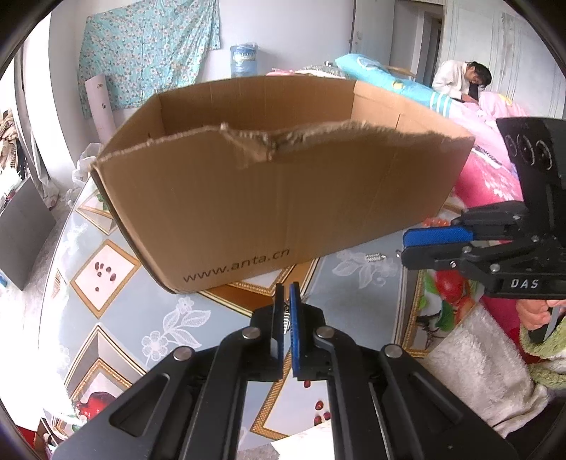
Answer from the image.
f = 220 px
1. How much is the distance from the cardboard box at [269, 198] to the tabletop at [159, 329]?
approx. 12.5 centimetres
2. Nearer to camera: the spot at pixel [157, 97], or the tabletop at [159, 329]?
the tabletop at [159, 329]
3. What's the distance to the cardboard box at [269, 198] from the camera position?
approx. 11.7 centimetres
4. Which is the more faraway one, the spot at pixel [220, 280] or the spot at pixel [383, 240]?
the spot at pixel [383, 240]
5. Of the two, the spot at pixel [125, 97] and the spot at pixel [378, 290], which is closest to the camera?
the spot at pixel [378, 290]
